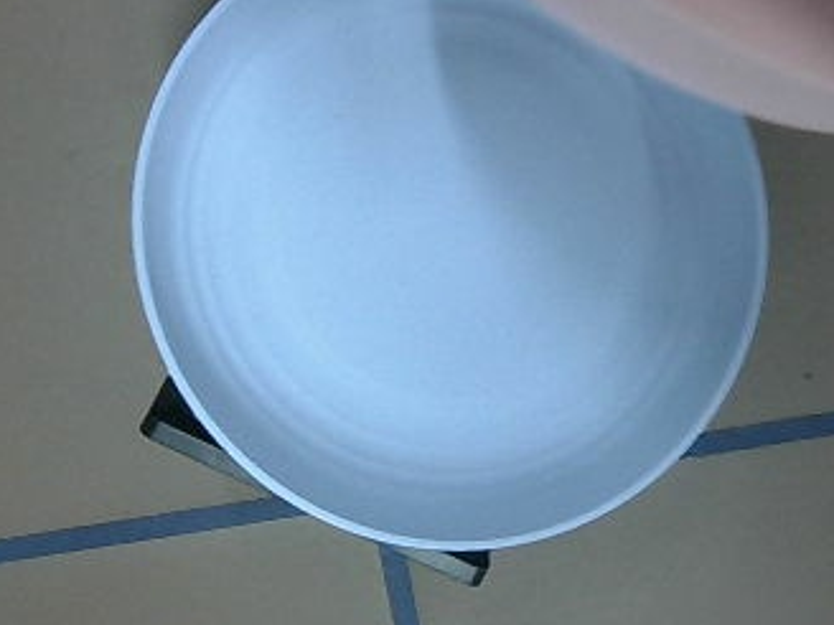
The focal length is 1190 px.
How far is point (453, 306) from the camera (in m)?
0.431
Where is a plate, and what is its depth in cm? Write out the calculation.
Position in the image: (451, 255)
Endpoints: (163, 83), (699, 429)
Size in the image = sqrt((699 - 163)**2 + (429 - 83)**2) = 638 px
Actual size ~ 21.1 cm
Depth = focal length * actual size / size in the image = 1190 * 21.1 / 638 = 39.4 cm
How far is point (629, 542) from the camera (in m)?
0.496
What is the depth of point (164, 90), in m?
0.385
